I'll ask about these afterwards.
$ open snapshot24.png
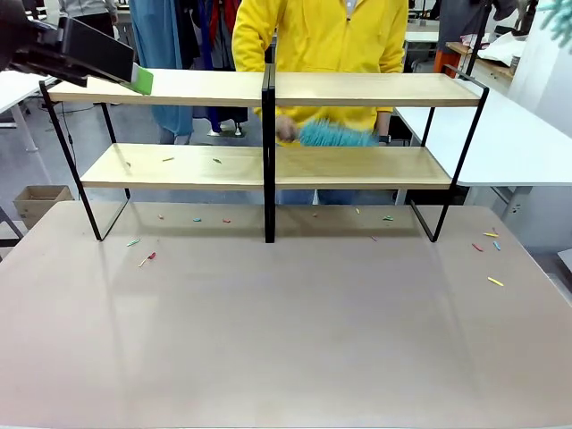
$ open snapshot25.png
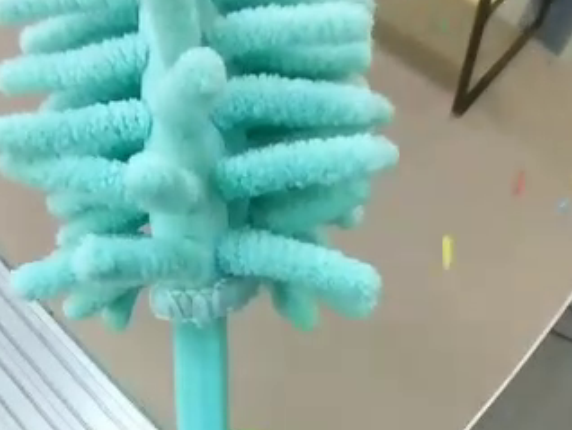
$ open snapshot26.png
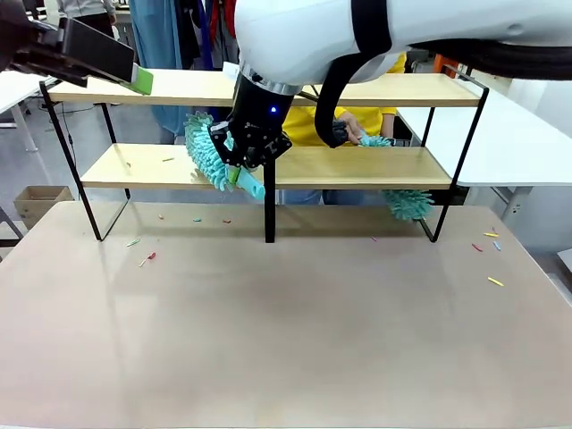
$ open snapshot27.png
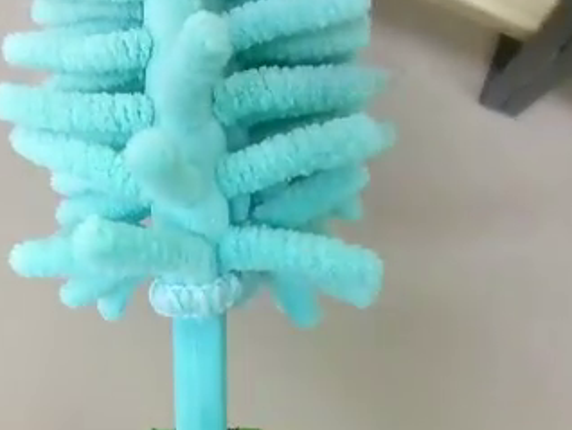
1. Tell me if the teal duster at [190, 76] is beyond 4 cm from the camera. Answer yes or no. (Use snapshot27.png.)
Yes.
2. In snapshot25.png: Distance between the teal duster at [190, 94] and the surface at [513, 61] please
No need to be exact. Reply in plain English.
roughly 71 cm
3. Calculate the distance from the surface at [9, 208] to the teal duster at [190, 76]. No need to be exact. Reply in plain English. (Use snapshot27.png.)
About 38 cm.
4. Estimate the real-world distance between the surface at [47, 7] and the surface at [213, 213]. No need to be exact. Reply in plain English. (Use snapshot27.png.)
About 5 cm.
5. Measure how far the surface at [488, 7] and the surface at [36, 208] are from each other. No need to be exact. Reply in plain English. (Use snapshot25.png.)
My estimate is 50 cm.
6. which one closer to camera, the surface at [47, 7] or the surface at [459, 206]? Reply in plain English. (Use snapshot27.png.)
The surface at [47, 7] is closest.
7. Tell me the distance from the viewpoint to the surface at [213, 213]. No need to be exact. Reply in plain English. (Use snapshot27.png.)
The surface at [213, 213] sits about 10 cm away.
